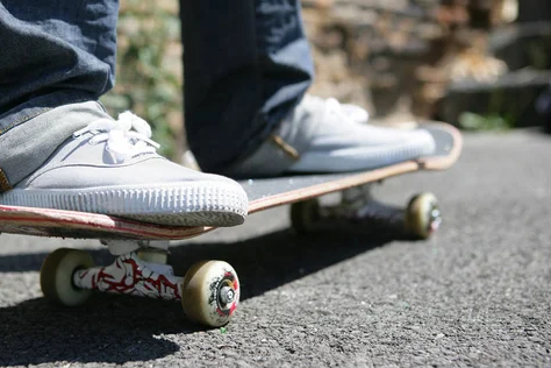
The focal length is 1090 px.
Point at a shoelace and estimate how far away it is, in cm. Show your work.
Location: (121, 135)
Edge pixels: (78, 129), (159, 144)
Size in pixels = sqrt((159 - 78)^2 + (144 - 129)^2) = 82 px
Real size: about 7.6 cm
Depth = focal length * real size / size in pixels = 1090 * 7.6 / 82 = 101.0 cm
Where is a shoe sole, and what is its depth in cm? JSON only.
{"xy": [145, 203], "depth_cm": 92.7}
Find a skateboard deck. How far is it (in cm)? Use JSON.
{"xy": [150, 231], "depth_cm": 93.5}
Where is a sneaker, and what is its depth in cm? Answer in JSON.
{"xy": [128, 179], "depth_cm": 94.6}
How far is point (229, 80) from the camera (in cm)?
123.6
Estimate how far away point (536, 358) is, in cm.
88.9
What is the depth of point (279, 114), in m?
1.21
